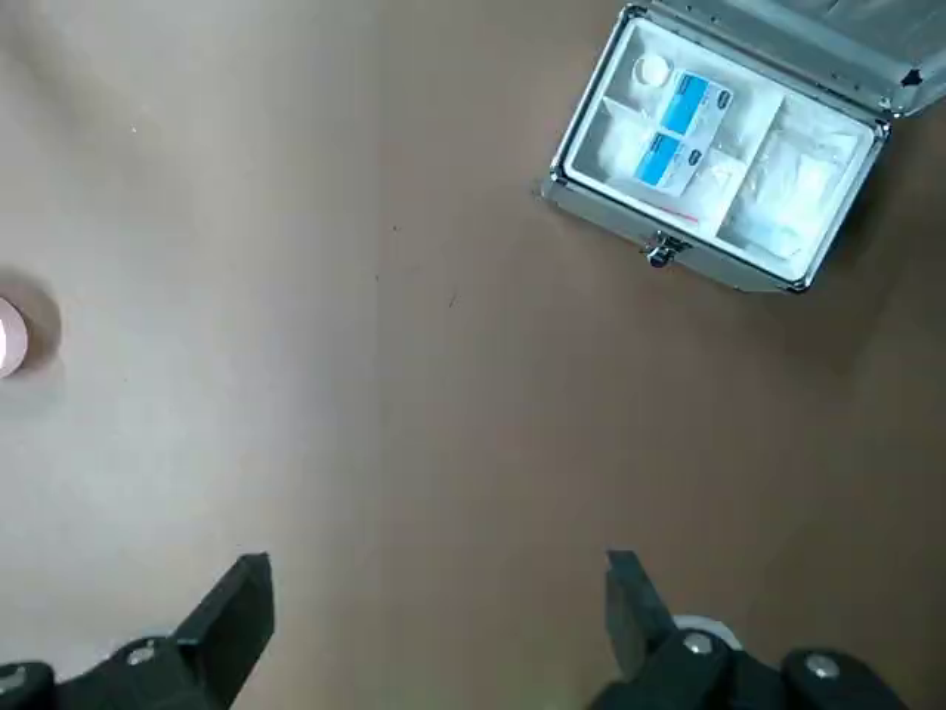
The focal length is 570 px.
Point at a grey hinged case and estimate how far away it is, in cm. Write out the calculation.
Pixel: (727, 133)
Edge pixels: (560, 145), (884, 145)
Span in pixels = 884 - 560 = 324 px
Actual span ~ 27.6 cm
Distance from the camera = focal length * actual span / span in pixels = 570 * 27.6 / 324 = 48.6 cm
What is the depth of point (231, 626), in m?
0.117
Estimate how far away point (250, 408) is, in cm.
64.5
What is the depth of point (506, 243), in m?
0.614
